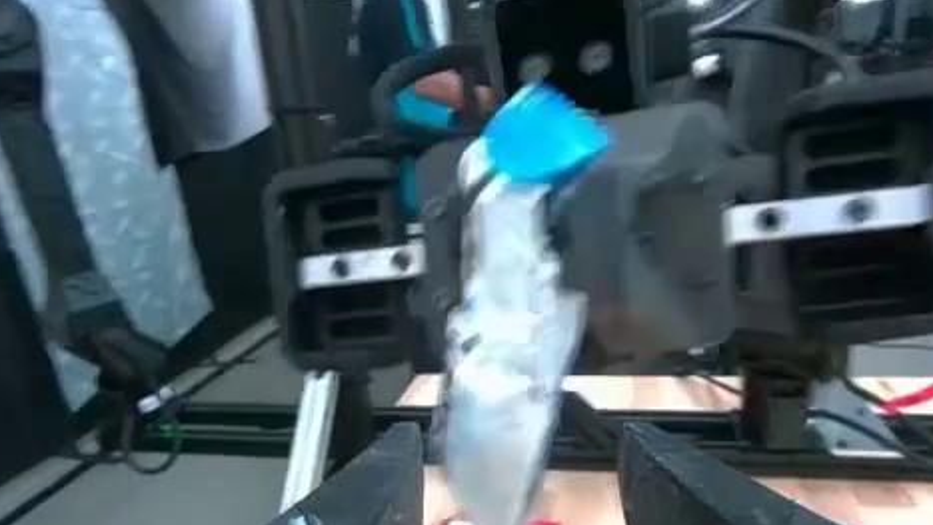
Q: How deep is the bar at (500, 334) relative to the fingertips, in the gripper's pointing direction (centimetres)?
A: 0.6
